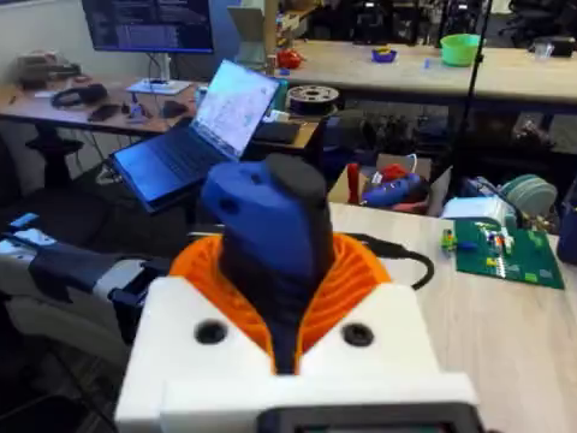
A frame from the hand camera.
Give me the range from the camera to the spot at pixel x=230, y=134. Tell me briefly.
The camera is separated from the spot at pixel x=230, y=134 by 3.7 ft.

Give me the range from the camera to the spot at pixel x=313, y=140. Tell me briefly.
The camera is separated from the spot at pixel x=313, y=140 by 4.7 ft.

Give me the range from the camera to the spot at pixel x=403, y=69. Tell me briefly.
The camera is separated from the spot at pixel x=403, y=69 by 7.0 ft.

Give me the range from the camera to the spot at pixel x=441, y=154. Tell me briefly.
The camera is separated from the spot at pixel x=441, y=154 by 7.6 ft.

